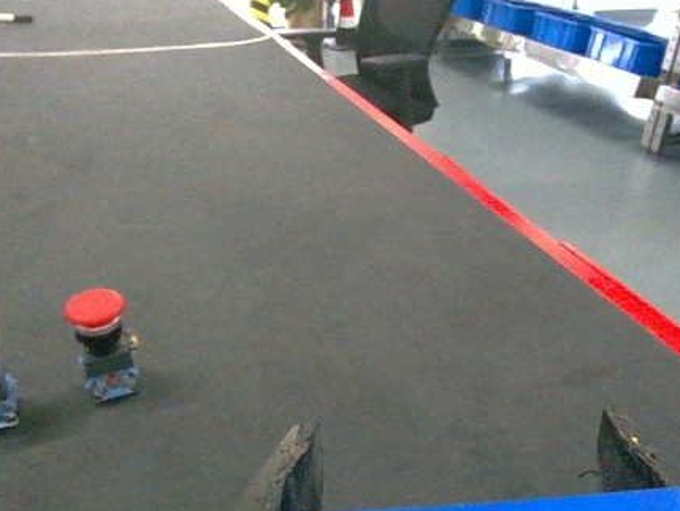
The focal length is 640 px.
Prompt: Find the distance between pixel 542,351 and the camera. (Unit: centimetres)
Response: Its depth is about 53.2cm.

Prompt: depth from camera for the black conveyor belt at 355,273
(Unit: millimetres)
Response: 641mm from the camera.

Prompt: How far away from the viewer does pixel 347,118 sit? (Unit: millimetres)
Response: 1044mm, roughly.

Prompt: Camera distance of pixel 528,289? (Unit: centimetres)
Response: 61.9cm or so.

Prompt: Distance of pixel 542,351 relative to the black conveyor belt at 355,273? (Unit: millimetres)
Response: Just about 202mm.

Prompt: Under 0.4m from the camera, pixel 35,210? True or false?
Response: false

